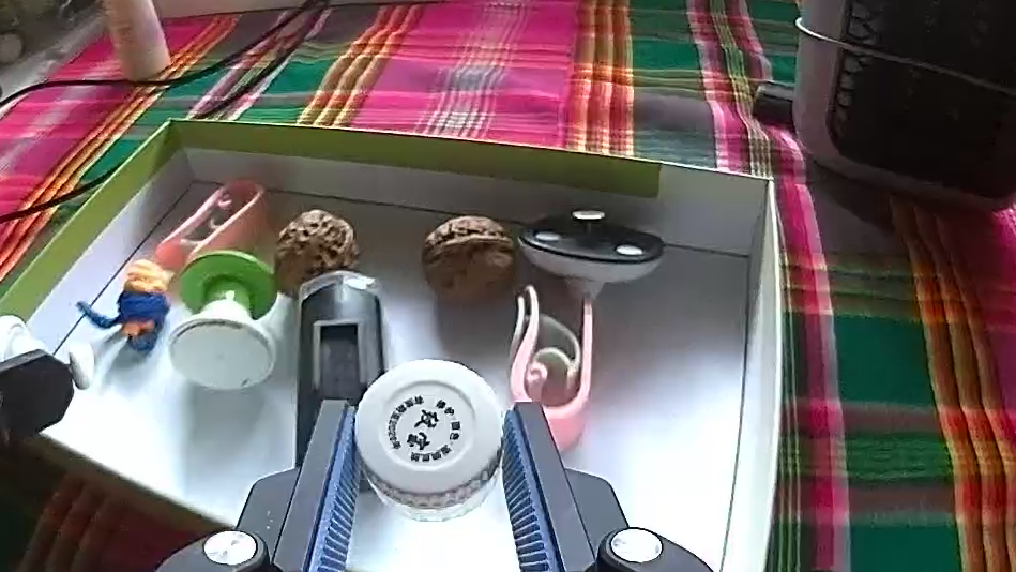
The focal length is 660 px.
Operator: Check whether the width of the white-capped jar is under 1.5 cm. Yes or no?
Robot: no
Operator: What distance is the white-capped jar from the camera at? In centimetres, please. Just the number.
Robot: 11
